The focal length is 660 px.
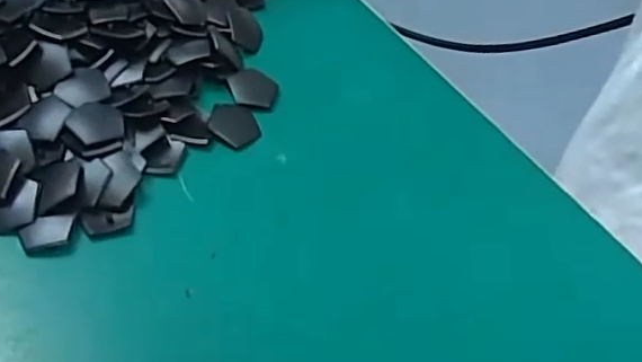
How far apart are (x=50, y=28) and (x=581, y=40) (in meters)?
0.310

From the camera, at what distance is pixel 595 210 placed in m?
0.261

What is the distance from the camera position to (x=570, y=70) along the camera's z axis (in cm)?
41.3

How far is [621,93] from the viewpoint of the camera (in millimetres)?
245

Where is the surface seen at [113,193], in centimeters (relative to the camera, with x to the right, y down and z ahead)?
(-6.6, 0.4, 20.1)

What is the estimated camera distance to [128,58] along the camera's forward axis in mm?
233

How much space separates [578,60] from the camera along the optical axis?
40.7cm

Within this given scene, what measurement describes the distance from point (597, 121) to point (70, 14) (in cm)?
19.8

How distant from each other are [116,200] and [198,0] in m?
0.102

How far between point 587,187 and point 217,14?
0.158m

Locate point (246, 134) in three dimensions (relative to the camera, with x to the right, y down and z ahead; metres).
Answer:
(-0.027, -0.017, 0.234)

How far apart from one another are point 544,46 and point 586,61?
28 mm

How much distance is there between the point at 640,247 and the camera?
0.826 feet

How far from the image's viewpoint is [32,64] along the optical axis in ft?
0.713

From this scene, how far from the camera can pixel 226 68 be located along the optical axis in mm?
244

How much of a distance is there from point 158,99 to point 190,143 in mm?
20

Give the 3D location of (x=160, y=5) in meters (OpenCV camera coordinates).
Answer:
(-0.063, -0.069, 0.247)

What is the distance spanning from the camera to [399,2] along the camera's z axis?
0.467m
